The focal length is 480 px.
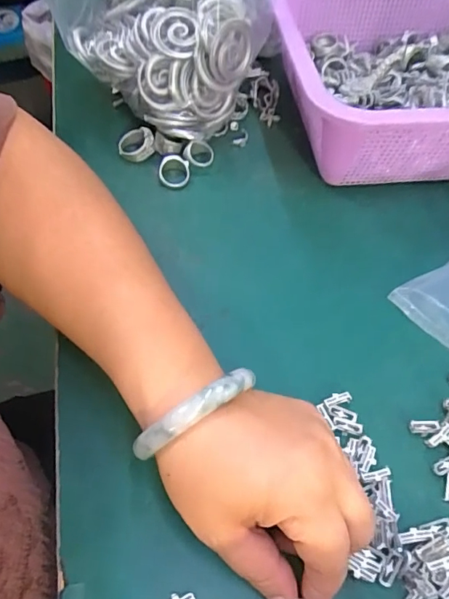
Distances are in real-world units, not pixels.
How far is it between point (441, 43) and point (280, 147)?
19.0 cm

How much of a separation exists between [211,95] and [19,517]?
31.2 cm

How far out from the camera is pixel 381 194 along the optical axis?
38.8 centimetres

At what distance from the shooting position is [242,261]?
0.340 m

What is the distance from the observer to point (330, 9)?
494mm

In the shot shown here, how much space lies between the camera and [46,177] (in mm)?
256

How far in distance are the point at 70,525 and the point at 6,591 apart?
42 millimetres

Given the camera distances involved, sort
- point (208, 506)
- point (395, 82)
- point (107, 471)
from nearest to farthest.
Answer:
1. point (208, 506)
2. point (107, 471)
3. point (395, 82)

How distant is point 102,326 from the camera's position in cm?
22.8

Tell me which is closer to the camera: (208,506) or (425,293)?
(208,506)

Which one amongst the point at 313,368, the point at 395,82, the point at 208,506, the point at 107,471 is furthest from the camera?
the point at 395,82

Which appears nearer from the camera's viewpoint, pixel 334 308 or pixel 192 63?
pixel 334 308

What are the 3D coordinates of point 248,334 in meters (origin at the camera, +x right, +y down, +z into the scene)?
(0.014, 0.024, 0.311)

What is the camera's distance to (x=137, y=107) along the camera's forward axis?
38.7 cm

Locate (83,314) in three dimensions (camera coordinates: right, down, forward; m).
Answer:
(-0.071, 0.008, 0.236)

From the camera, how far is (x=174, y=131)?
376 mm

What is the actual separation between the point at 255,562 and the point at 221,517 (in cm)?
2.8

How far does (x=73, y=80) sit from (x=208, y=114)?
12.8 centimetres

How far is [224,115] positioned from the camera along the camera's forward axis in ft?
1.269

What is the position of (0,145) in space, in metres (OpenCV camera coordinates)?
(-0.120, -0.081, 0.257)

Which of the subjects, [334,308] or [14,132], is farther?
[334,308]

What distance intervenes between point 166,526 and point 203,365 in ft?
0.285

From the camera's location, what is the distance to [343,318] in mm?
322
